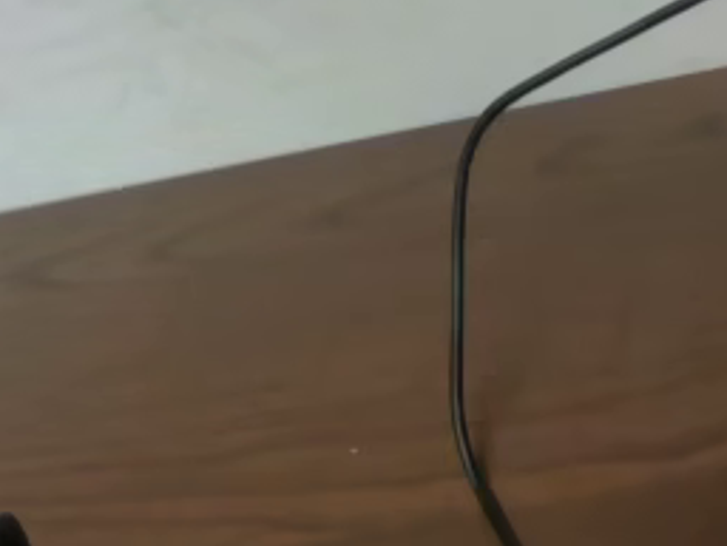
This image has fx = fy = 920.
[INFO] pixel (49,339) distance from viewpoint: 52.1 centimeters
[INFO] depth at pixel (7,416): 47.0 centimeters
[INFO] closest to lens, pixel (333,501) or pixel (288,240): pixel (333,501)
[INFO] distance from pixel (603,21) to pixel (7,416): 41.1 centimeters
